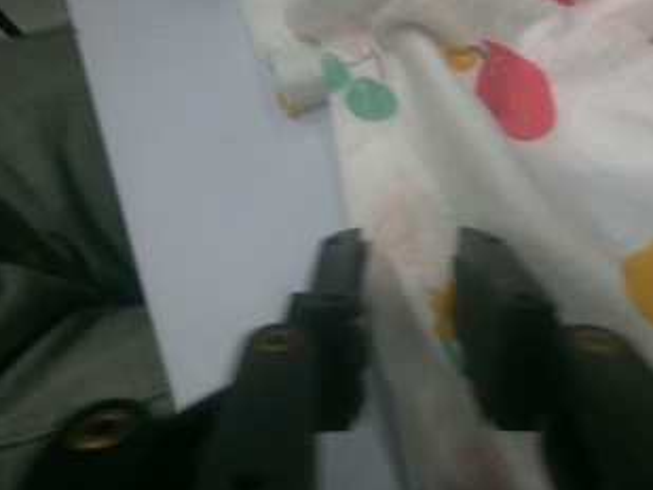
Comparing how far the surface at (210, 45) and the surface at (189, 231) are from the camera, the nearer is the surface at (189, 231).
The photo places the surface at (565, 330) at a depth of 6.9 cm.
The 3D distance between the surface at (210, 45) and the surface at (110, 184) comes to 13.8 cm.
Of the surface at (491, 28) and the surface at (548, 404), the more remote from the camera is the surface at (491, 28).
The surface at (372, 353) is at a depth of 9.3 cm.
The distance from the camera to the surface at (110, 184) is 28.1 cm.
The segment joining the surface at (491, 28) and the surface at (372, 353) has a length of 11.7 cm.
